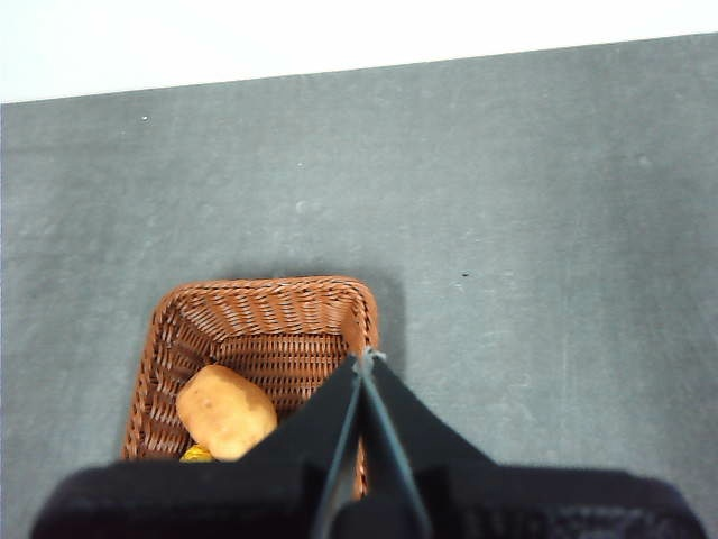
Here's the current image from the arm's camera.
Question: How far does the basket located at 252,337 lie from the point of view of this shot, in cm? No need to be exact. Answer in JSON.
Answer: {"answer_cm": 47}

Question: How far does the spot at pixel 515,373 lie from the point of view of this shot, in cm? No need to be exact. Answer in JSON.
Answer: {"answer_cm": 44}

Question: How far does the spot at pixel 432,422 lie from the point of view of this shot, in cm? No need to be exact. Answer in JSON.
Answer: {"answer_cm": 9}

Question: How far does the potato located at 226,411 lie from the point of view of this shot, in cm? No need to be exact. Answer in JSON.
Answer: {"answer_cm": 38}

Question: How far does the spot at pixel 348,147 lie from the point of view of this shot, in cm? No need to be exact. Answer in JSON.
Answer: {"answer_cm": 56}

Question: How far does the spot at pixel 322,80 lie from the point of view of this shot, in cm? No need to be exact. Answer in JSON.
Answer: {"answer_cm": 61}

